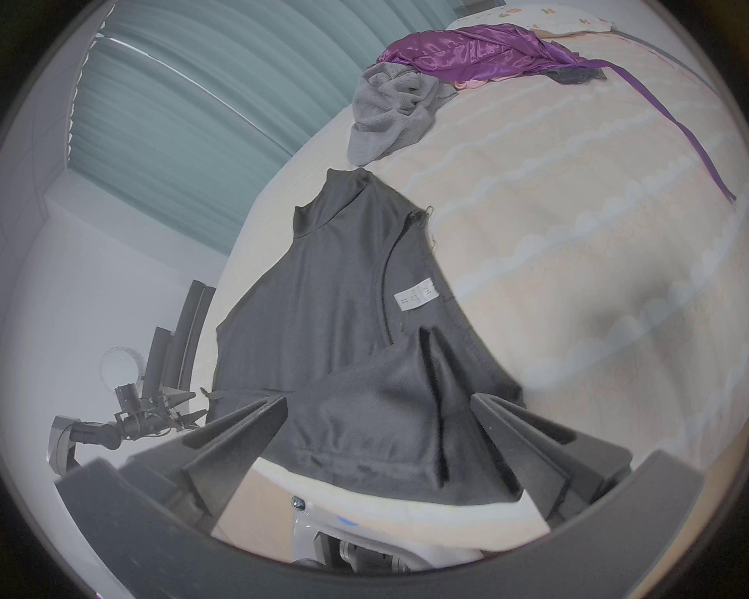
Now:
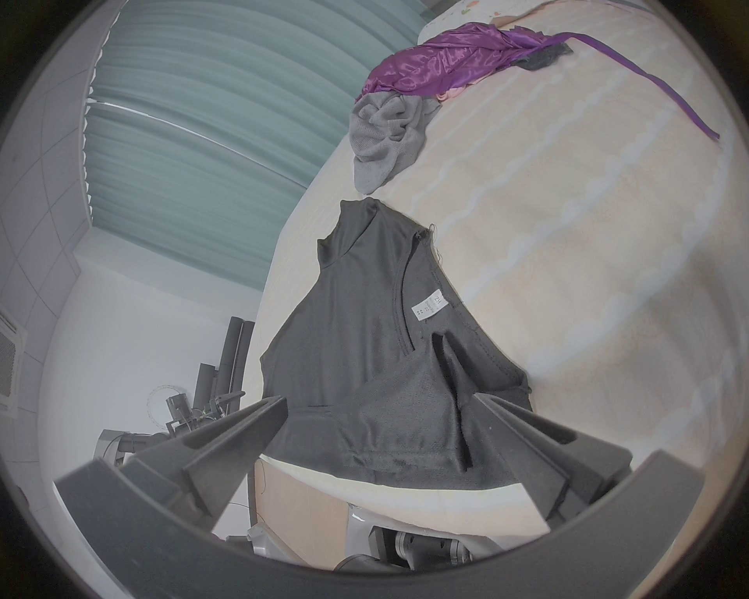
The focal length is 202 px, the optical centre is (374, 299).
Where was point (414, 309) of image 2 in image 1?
[397, 297]
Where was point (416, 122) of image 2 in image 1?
[427, 102]
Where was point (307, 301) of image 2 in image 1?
[274, 272]
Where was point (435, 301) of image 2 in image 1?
[424, 291]
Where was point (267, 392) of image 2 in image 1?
[219, 366]
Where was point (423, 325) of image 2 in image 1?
[405, 316]
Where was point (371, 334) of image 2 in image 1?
[343, 318]
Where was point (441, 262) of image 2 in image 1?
[435, 249]
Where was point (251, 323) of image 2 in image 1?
[212, 289]
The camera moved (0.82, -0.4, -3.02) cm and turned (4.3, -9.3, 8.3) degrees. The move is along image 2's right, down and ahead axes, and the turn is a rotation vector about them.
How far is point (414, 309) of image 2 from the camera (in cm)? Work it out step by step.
In image 1: (397, 297)
Lens distortion: small
With the camera's turn undone = (397, 297) rotated by (-4.3, 9.3, -8.3) degrees = (432, 306)
Disparity in x = 432 - 414 = 18 px
Pixels from centre = 432 - 374 = 58 px
Depth = (focal length * move right - pixels from centre * move ahead) / disparity = (202 * 0.82 - 58 * (-3.02)) / 18 = (165.64 - (-175.16)) / 18 = 340.8 / 18 = 18.9 cm
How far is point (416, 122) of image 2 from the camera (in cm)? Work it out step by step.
In image 1: (427, 102)
Lens distortion: too large to triangulate
Estimated depth: about 28.5 cm
